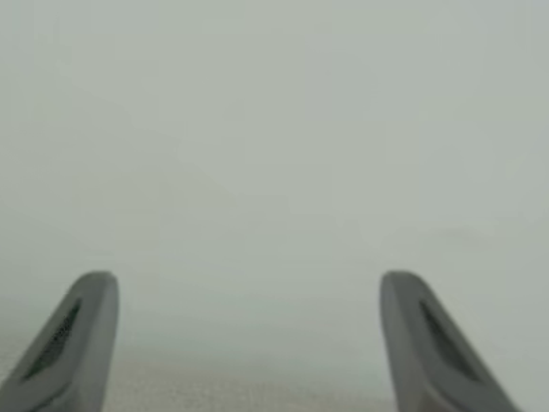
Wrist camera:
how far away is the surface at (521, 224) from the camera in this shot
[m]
Roughly 0.547 m.
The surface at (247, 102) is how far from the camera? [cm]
Looks like 51.9 cm.
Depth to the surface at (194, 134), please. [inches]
Close to 20.8 in.
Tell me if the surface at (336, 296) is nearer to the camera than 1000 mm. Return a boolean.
true
